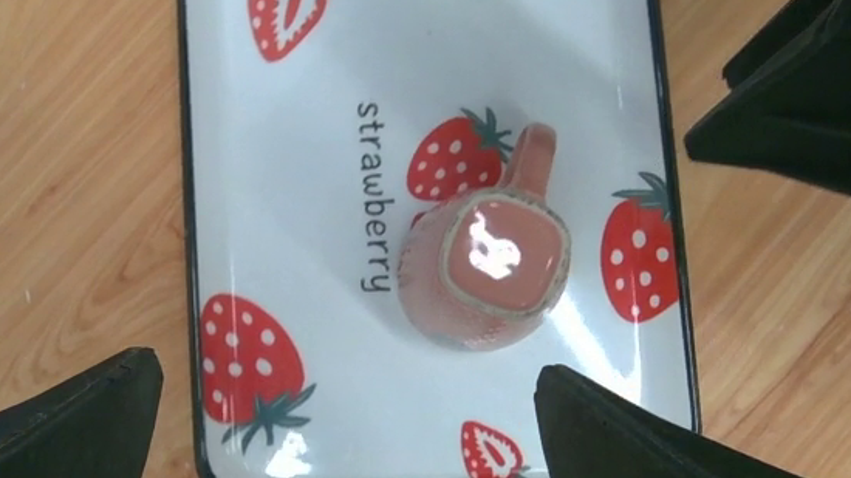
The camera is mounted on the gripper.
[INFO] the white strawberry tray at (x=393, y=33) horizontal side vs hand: right
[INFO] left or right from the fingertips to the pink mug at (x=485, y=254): right
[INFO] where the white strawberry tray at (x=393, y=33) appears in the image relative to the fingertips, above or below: above
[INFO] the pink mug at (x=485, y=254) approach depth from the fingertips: 10.0 cm
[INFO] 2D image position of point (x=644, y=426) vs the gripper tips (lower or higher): lower
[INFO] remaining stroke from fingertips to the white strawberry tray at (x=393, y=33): 27.5 cm
